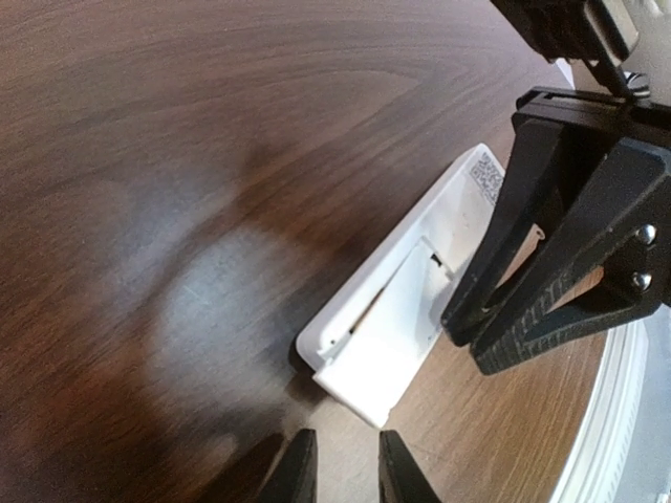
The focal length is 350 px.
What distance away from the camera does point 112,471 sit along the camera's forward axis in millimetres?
75

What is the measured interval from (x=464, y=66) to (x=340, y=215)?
20.2 cm

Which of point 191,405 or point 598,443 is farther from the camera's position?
point 598,443

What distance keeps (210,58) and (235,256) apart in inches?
3.55

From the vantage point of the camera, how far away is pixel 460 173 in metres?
0.157

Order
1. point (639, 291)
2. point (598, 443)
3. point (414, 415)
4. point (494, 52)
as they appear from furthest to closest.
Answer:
1. point (494, 52)
2. point (598, 443)
3. point (414, 415)
4. point (639, 291)

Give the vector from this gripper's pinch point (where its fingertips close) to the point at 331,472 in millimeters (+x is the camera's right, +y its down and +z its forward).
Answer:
(-5, 21, 16)

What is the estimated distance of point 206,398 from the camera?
9.6cm

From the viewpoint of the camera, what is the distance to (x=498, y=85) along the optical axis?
0.271 meters

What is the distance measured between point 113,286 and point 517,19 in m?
0.140

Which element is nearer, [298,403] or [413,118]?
[298,403]

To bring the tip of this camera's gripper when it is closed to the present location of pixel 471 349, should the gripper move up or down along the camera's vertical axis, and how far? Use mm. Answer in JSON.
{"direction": "up", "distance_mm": 28}

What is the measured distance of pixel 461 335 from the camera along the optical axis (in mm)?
109

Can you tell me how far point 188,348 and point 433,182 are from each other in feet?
0.459

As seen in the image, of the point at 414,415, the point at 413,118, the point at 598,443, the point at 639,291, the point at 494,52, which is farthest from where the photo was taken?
the point at 494,52

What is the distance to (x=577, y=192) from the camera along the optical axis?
0.350 ft

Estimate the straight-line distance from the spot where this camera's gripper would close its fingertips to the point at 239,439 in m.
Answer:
0.034

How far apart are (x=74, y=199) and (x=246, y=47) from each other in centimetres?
10.3

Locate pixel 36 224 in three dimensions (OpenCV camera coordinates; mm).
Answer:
(-96, -12, 80)

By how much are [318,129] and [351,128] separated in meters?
0.019

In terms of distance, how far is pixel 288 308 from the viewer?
0.389ft

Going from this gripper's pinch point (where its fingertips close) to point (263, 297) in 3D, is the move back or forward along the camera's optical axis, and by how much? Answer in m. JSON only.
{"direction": "forward", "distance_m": 0.022}

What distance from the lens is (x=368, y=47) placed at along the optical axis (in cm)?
18.5

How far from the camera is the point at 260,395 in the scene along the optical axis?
0.346 ft

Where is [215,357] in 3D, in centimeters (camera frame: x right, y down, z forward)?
(-4.0, 2.9, 10.1)

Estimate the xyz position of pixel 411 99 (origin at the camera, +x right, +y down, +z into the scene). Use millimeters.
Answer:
(40, -96, 190)
